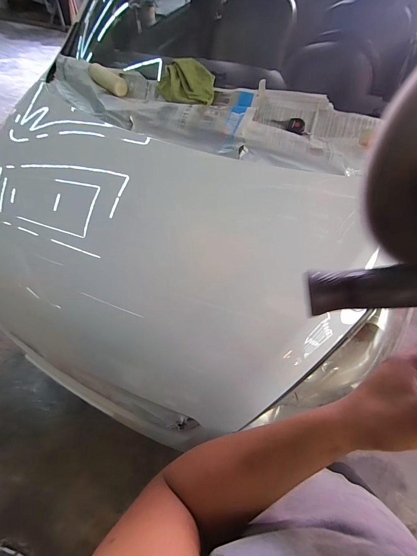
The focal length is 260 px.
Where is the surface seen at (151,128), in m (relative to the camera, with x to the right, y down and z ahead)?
(-0.178, -0.465, 0.798)

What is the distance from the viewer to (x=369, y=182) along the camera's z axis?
22.3 cm

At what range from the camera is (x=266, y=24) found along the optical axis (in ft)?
6.012

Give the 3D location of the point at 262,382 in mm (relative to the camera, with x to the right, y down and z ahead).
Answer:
(134, 264, 645)

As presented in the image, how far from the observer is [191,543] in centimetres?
23.1

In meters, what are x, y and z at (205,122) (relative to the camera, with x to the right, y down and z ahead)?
(-0.009, -0.437, 0.721)

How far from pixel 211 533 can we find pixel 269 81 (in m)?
1.320

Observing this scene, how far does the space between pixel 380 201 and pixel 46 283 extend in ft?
4.067

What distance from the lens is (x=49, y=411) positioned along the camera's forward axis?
4.250 feet

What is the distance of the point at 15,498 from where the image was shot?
3.806 ft

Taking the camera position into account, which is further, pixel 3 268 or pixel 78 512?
pixel 78 512

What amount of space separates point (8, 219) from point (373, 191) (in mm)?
1620

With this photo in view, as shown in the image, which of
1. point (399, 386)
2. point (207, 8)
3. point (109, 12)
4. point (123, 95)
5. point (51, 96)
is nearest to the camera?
point (399, 386)

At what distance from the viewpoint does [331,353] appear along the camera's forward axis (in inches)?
22.10

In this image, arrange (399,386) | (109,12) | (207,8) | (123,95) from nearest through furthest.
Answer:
(399,386)
(123,95)
(109,12)
(207,8)

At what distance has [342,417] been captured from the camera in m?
0.252

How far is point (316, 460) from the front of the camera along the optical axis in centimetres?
26.5

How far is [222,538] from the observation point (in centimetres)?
27.0

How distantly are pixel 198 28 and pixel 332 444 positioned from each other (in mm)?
2555

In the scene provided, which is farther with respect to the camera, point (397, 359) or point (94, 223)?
point (94, 223)

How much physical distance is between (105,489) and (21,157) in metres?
2.110

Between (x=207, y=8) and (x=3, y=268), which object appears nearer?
(x=3, y=268)

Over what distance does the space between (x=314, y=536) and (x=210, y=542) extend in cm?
10.5
